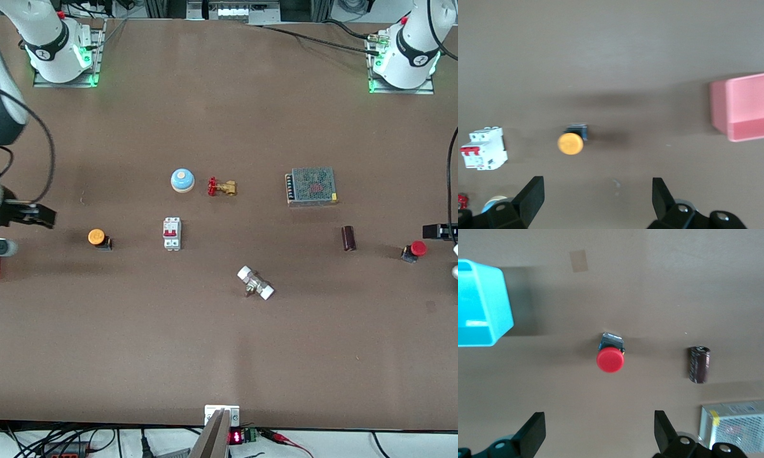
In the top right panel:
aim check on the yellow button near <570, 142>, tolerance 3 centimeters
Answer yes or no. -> No.
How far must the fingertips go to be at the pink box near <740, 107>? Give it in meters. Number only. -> 0.350
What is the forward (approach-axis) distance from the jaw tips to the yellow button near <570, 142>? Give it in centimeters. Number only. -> 14.8
